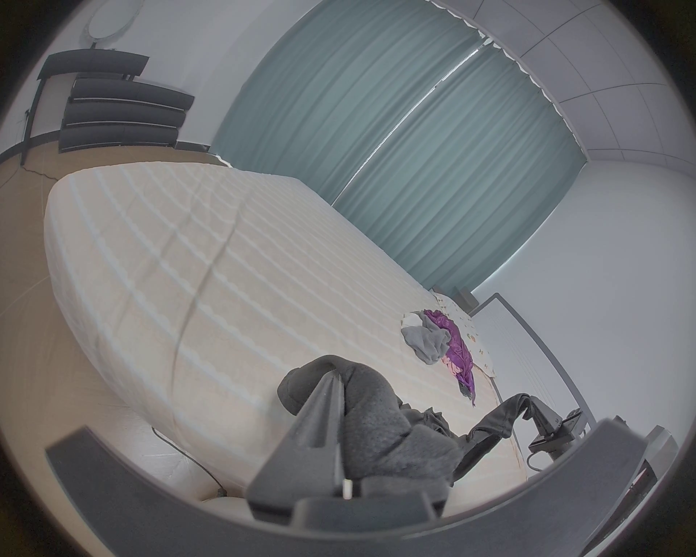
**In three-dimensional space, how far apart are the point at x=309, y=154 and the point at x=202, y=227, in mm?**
1542 millimeters.

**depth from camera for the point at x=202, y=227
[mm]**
365 millimeters.

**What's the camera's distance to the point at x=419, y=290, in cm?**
133.6 centimeters.

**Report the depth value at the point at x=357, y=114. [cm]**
130.6 centimeters.

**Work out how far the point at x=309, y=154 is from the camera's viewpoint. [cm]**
152.0 centimeters.

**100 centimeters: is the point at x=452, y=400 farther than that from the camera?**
Nope.

